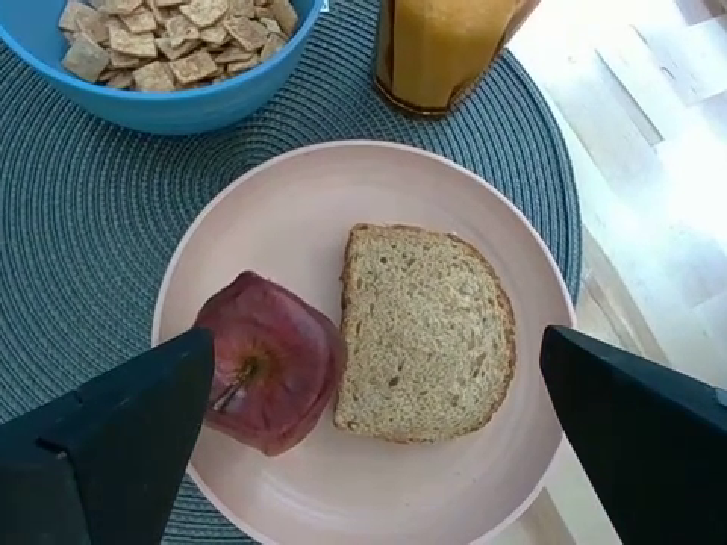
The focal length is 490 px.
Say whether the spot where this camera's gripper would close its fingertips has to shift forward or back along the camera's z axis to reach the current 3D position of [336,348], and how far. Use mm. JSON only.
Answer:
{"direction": "forward", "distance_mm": 67}

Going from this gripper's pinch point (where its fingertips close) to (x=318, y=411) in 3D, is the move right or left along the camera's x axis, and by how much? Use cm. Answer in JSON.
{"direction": "left", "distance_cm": 2.2}

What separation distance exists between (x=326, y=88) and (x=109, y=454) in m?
0.262

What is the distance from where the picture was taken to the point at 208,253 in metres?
0.231

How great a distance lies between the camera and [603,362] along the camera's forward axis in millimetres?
87

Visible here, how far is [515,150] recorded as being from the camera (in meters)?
0.298

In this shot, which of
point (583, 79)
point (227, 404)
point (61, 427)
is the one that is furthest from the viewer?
point (583, 79)

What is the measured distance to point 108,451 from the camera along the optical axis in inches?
2.59

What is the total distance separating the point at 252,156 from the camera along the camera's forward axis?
27.0cm

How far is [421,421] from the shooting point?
0.222 m

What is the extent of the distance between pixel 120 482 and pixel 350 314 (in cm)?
16.6

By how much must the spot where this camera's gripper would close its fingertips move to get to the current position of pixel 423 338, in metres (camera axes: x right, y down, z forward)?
(0.021, 0.012, 0.122)

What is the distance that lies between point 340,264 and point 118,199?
0.393ft

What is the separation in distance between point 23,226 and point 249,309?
0.503 ft

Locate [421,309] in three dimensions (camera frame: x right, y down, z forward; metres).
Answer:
(0.027, 0.017, 0.235)

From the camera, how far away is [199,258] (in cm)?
22.8

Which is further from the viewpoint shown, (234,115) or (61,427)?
(234,115)

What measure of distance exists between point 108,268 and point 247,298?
113mm

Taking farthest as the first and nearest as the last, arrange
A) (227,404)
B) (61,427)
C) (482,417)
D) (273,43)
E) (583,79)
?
(583,79) > (273,43) > (482,417) > (227,404) > (61,427)

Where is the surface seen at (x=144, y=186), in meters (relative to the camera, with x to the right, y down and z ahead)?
(-0.115, -0.045, 0.255)

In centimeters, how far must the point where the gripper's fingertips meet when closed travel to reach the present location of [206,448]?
13.3

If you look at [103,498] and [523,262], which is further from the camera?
[523,262]

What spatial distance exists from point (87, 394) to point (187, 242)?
0.514 feet

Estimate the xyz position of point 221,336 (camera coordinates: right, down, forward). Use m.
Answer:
(-0.048, 0.022, 0.164)

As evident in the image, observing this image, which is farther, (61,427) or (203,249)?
(203,249)

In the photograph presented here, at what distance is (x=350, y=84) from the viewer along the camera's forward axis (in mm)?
294

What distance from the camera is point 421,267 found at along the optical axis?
24.2 cm
